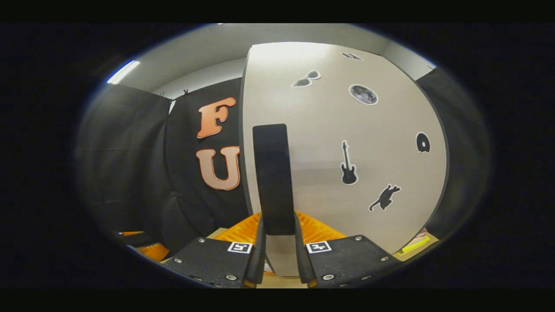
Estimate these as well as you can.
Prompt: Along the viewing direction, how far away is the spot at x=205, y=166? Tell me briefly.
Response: I'd estimate 30.7 inches.

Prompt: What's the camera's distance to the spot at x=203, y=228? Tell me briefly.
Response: Maybe 28.8 inches.

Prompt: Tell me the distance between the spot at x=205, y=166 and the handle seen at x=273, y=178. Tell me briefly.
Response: ~31.5 inches

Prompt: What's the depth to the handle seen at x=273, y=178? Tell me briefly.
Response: I'd say 4.7 inches.

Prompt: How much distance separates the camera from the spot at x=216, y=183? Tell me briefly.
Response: Around 31.3 inches.

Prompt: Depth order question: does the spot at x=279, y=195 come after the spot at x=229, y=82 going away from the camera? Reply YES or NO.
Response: NO

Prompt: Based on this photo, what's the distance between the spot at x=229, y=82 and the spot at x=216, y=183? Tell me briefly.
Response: About 32.1 inches.

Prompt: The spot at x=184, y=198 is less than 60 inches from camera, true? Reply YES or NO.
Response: YES

